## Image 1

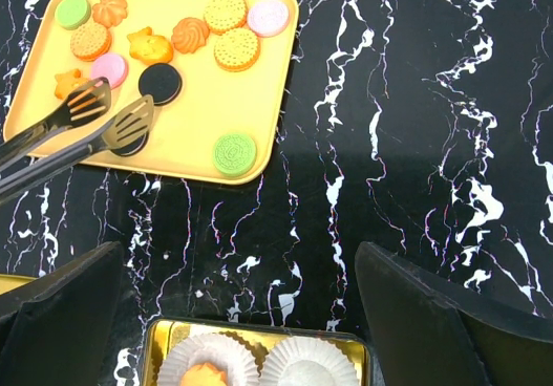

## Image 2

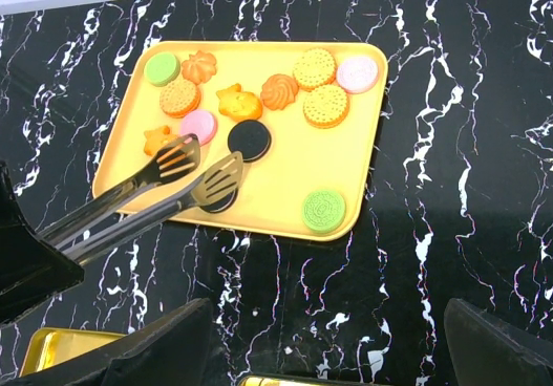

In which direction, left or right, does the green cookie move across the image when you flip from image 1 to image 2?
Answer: right
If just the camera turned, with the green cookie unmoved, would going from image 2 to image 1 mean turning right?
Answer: yes
